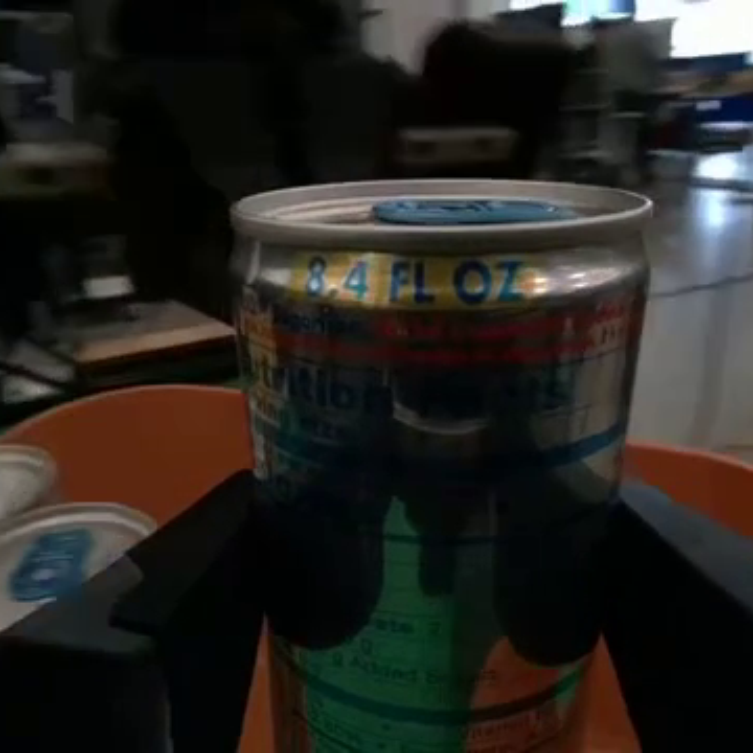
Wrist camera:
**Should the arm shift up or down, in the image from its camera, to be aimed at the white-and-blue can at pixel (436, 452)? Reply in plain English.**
As shown by the wrist cam, the gripper reaches the white-and-blue can at pixel (436, 452) in aim by moving up.

